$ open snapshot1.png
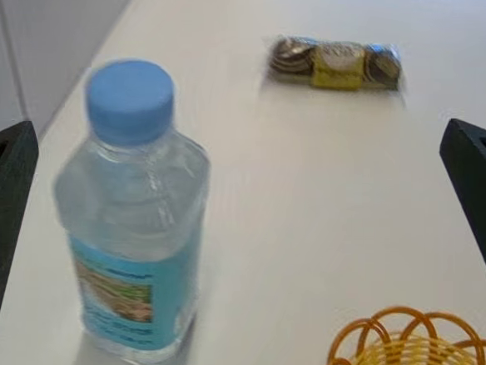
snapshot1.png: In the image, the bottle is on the left.
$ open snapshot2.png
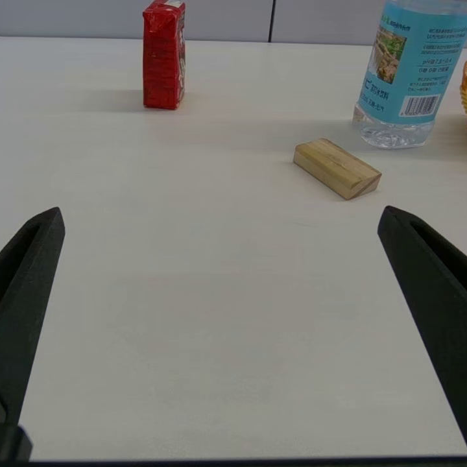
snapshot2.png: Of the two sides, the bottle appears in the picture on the right.
